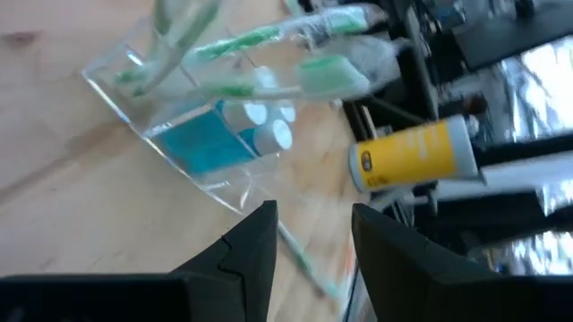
Input: Can you tell me whether pixel column 508, row 51 or pixel column 281, row 201 is closer to the camera?
Output: pixel column 281, row 201
Input: Can you tell how far pixel column 2, row 131 is from the camera? A rough figure will do. Don't use digits.
Output: fifteen centimetres
Input: what depth is pixel column 275, row 211 at
A rough figure will do. Don't use digits.
Output: ten centimetres
